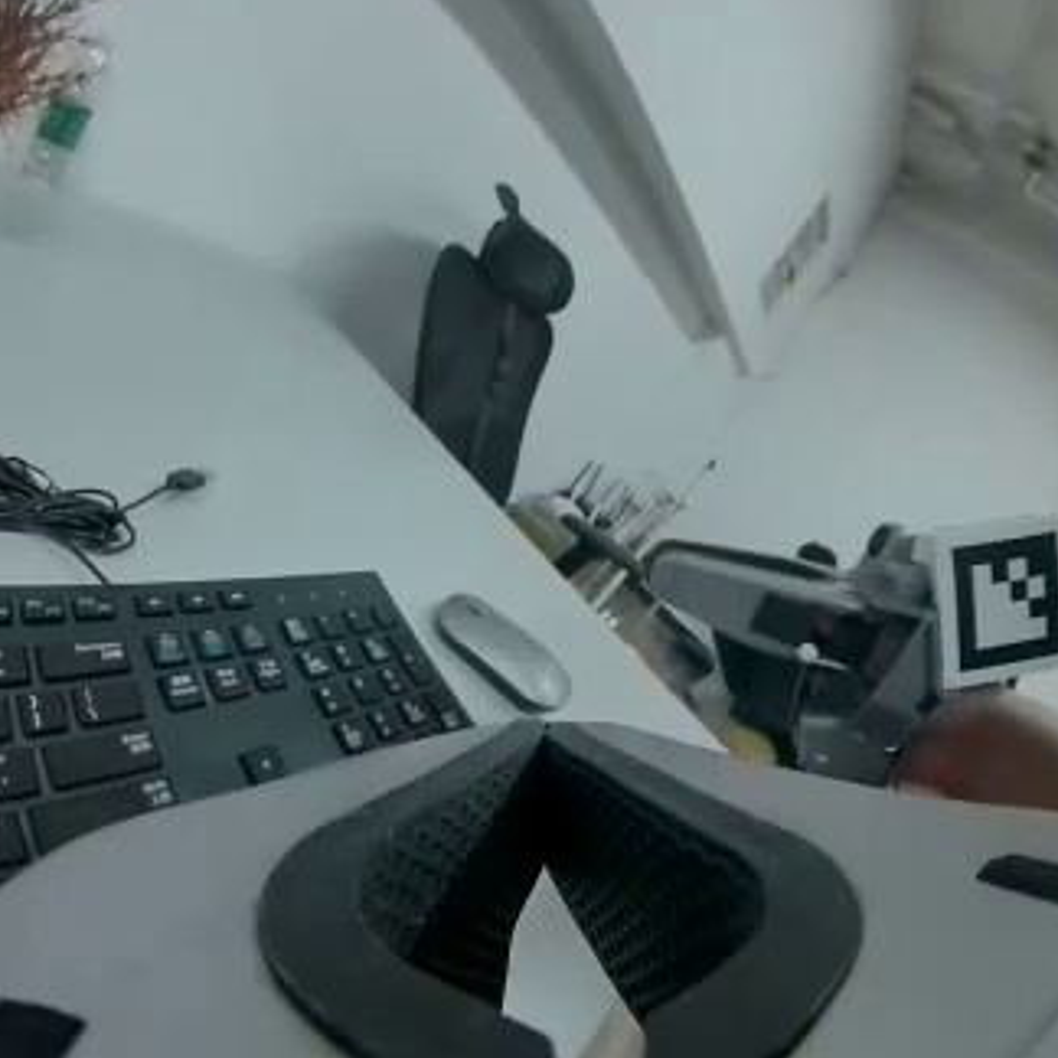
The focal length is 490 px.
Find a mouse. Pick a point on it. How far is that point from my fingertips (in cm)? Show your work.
Where the fingertips would meet: pixel (567, 711), depth ≈ 11.0 cm
Mouse: pixel (504, 654), depth ≈ 31.9 cm
Ahead = object depth - fingertip depth = 31.9 - 11.0 = 20.9 cm
Right of the fingertips ≈ -2.7 cm
Down from the fingertips ≈ 6.0 cm
Total distance = √(ahead² + right² + down²) = √(20.9² + (-2.7)² + 6.0²) = 21.9 cm
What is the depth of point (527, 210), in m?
1.113
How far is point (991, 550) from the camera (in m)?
0.157
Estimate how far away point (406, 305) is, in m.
1.079
